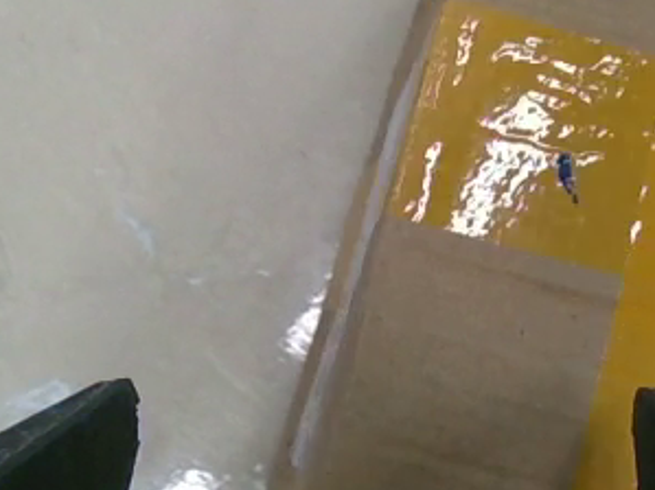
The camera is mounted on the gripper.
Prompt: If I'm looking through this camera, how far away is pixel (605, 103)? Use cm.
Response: 17.9cm

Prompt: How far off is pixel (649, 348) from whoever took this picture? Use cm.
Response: 16.9cm

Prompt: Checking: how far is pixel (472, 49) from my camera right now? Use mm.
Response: 182mm

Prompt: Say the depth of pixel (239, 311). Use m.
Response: 0.353m

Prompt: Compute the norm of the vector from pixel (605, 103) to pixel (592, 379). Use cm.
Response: 5.9cm

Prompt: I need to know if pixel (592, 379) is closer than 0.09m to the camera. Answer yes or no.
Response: No

